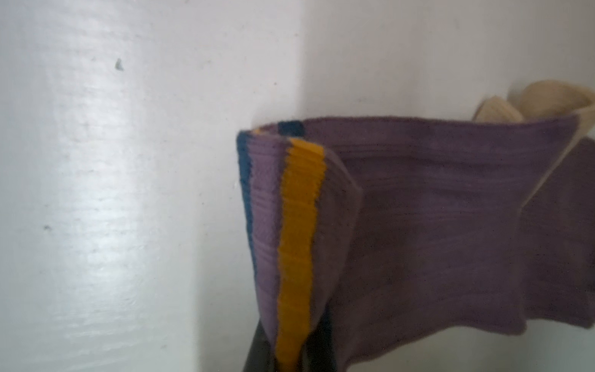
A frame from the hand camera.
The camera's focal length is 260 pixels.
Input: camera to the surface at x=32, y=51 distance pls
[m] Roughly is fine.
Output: I'd estimate 0.07 m.
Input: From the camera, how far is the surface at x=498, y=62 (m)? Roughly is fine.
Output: Its depth is about 0.11 m.
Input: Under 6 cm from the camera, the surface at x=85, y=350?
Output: no
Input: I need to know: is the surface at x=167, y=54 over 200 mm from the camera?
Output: no
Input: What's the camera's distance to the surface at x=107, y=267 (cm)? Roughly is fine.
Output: Around 8 cm.
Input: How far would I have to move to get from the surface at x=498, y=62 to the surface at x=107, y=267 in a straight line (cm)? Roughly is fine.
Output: Close to 17 cm.
